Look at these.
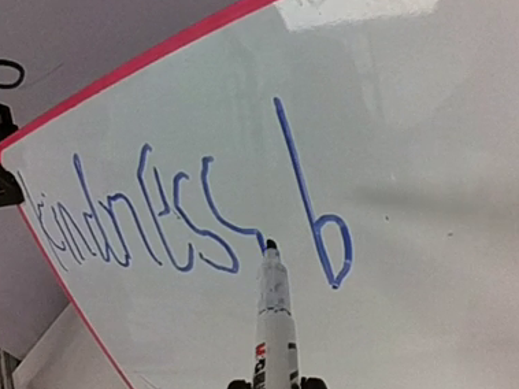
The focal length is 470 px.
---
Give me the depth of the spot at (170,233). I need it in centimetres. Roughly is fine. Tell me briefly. It's roughly 23 cm from the lens.
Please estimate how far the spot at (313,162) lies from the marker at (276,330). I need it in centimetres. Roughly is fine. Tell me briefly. About 7 cm.
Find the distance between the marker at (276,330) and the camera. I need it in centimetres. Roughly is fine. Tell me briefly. The depth is 11 cm.
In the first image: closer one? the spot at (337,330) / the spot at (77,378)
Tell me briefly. The spot at (337,330) is in front.
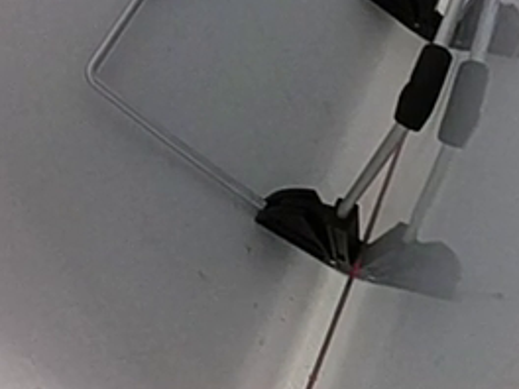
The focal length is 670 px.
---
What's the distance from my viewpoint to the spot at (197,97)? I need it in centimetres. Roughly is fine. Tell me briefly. Depth: 31 cm.
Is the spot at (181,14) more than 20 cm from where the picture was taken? yes
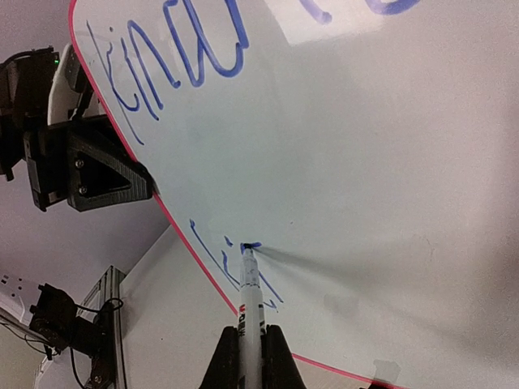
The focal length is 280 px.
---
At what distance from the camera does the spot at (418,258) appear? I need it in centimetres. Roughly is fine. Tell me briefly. That's 9 cm.
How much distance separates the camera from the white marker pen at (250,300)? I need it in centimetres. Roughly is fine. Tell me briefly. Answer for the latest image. About 10 cm.
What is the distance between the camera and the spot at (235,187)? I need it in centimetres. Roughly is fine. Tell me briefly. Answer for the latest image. The spot at (235,187) sits about 13 cm away.
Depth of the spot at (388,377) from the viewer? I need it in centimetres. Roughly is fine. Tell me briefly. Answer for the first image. It's about 20 cm away.
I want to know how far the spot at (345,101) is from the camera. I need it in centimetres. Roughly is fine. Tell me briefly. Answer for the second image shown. The spot at (345,101) sits about 34 cm away.
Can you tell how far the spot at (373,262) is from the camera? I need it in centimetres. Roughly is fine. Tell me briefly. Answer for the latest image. Roughly 10 cm from the viewpoint.
